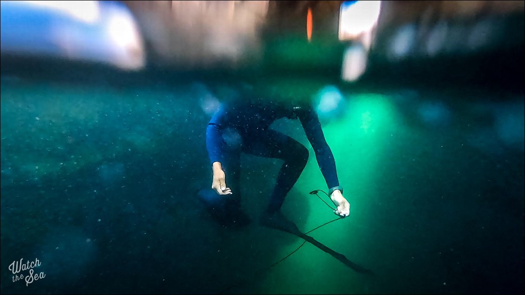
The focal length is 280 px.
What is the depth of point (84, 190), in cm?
136.4
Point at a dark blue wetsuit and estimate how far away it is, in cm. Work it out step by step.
Position in the image: (266, 144)
Edges: (206, 132), (334, 160)
Apparent span = √((334 − 206)² + (160 − 132)²) = 131 px
Physical span ≈ 70.0 cm
Depth = focal length × physical span / apparent span = 280 × 70.0 / 131 = 149.6 cm
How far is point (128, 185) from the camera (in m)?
1.405
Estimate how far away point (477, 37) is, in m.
1.423
